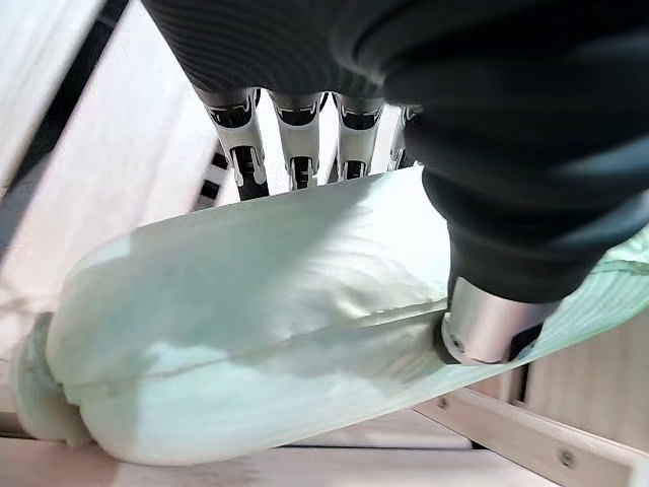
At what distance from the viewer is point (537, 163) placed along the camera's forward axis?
0.040 metres

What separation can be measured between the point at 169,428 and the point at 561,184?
0.081 metres

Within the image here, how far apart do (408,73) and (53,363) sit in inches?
3.94

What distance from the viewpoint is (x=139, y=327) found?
0.247 feet

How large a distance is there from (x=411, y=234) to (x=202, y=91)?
0.074m

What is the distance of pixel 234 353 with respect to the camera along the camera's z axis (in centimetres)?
6.5

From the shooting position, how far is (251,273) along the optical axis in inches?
2.73

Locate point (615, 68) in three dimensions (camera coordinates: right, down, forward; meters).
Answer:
(0.031, -0.021, 0.034)

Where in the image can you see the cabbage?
[255,326]

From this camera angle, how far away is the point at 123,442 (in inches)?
2.81

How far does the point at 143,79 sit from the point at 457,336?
0.596 feet

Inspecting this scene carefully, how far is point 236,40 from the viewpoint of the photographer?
6.3 cm

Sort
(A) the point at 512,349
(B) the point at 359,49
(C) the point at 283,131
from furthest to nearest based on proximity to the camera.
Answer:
(C) the point at 283,131 > (A) the point at 512,349 > (B) the point at 359,49

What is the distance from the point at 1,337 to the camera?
123 millimetres

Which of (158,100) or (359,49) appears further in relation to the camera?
(158,100)

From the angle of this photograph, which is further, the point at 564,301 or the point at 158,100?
the point at 158,100

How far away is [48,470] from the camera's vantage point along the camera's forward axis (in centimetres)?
6.3

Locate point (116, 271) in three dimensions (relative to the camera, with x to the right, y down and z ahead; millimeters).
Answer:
(-53, 2, 79)
